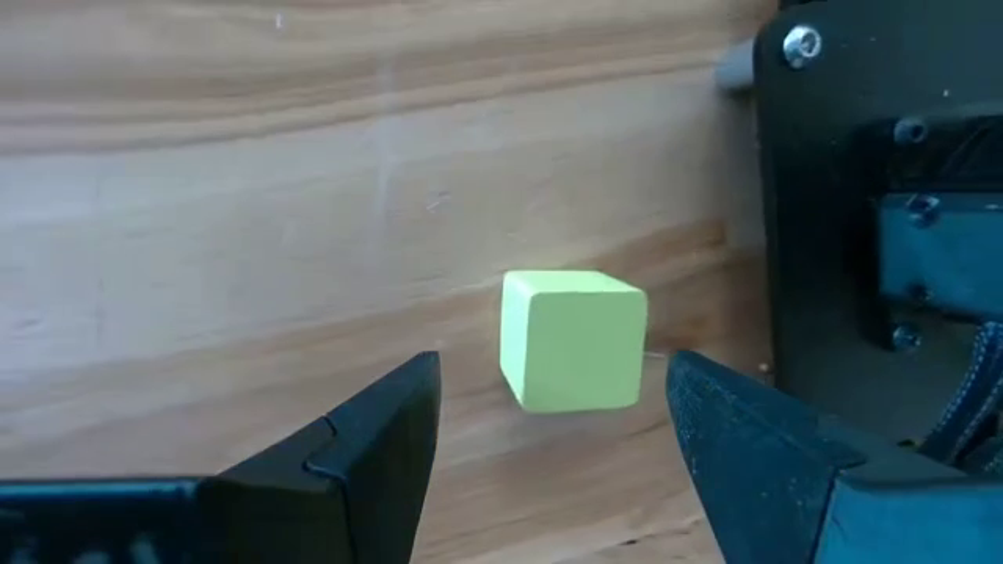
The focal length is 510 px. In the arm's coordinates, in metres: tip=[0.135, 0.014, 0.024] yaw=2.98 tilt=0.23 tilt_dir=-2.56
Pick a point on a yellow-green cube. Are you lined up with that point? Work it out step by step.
Yellow-green cube: at (572, 340)
Spot straight below the gripper: (545, 352)
Error right in the picture ≈ 0.007 m
Error up in the picture ≈ 0.002 m
Picture right, in the arm's axes = (cos(yaw), sin(yaw)) = (cos(2.98), sin(2.98)) = (-0.987, 0.161)
Picture up, in the arm's axes = (-sin(yaw), cos(yaw)) = (-0.161, -0.987)
Move = error right × picture right + error up × picture up = 0.007 × (-0.987, 0.161) + 0.002 × (-0.161, -0.987) = (-0.007, -0.001) m
New position = tip + move = (0.135, 0.014) + (-0.007, -0.001) = (0.128, 0.013) m
Length of the move = √((-0.007)² + (-0.001)²) = 0.007 m
Lined up (within 0.02 m)? 0.007 < 0.02, so yes
